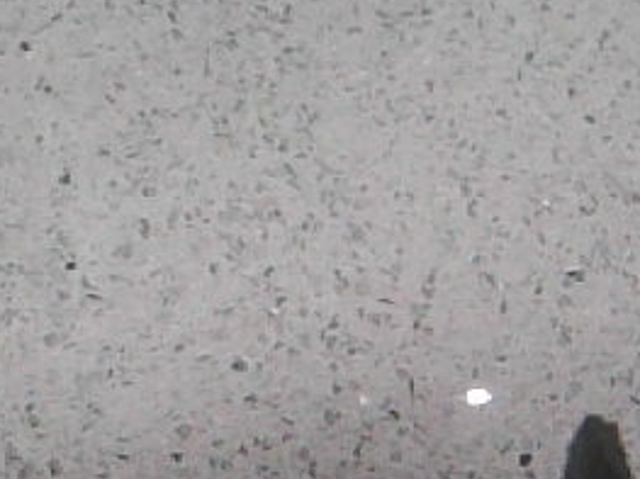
the point at x=242, y=263 z distance from camera:
249 mm
the point at x=278, y=431 depth estimate:
234 mm
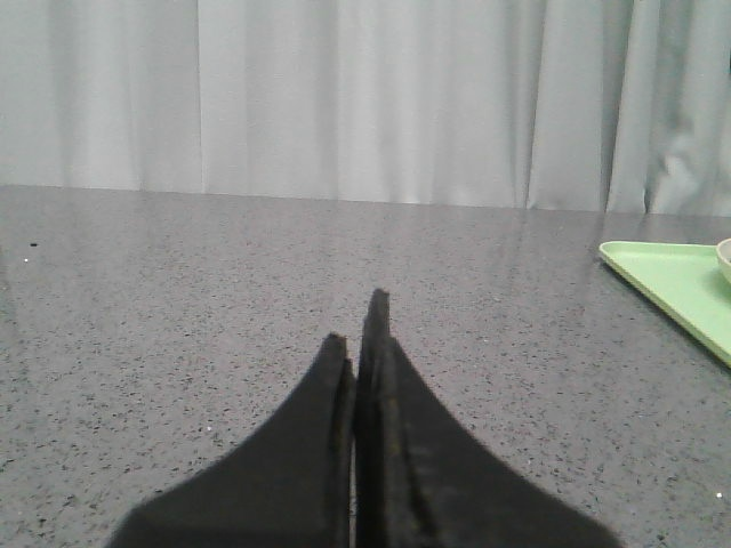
the point at x=401, y=88 z distance from camera:
734 mm
the point at x=366, y=462 depth estimate:
96 mm
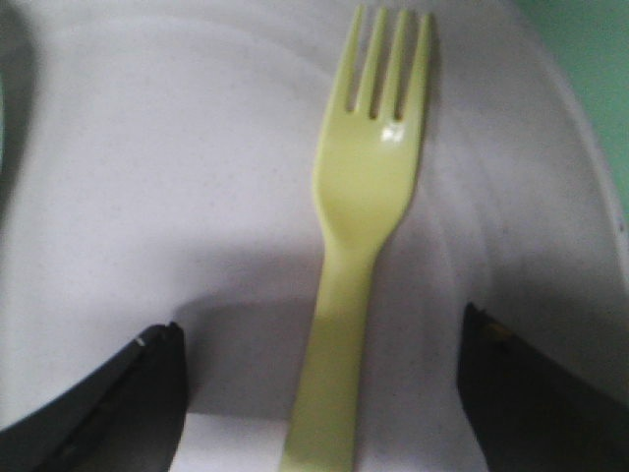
the point at x=474, y=135 z distance from camera:
124 mm
the point at x=327, y=174 depth estimate:
120 mm
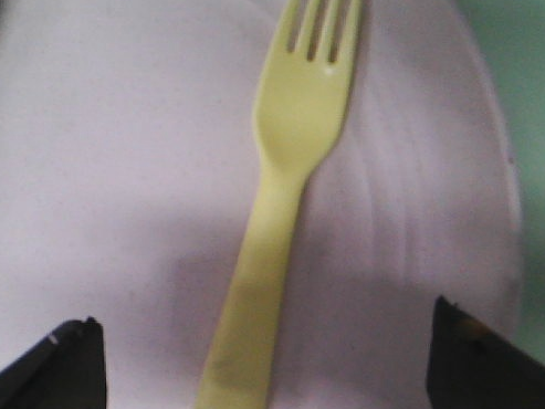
the point at x=354, y=19 z distance from camera:
156 mm
the point at x=270, y=42 depth estimate:
162 mm
